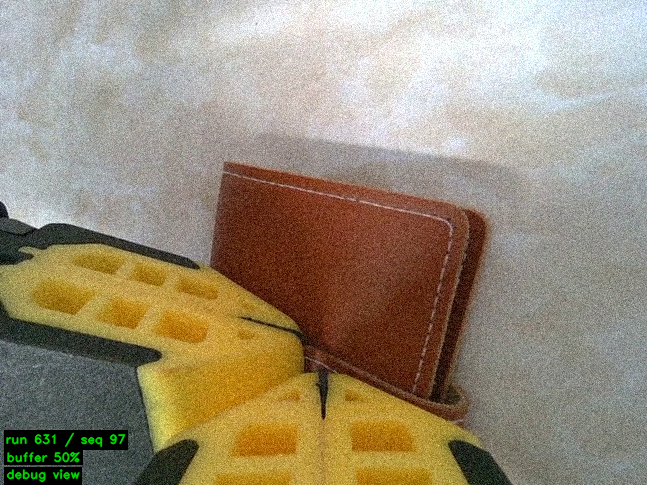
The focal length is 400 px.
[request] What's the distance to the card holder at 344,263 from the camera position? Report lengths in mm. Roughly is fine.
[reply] 93 millimeters
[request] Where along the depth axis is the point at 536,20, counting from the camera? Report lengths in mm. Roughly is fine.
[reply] 84 millimeters
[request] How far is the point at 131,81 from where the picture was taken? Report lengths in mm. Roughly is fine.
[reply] 170 millimeters
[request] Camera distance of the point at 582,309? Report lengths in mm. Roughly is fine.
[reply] 81 millimeters
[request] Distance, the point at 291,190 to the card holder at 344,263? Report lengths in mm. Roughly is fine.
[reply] 24 millimeters
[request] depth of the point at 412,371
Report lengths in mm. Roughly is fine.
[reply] 85 millimeters
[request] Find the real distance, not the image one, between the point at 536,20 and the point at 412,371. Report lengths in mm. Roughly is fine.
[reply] 80 millimeters
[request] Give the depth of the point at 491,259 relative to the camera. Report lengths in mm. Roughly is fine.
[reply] 91 millimeters
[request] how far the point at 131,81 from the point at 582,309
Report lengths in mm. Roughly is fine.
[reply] 183 millimeters
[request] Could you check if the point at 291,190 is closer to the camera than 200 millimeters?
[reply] yes
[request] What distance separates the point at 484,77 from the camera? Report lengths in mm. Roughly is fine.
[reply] 91 millimeters
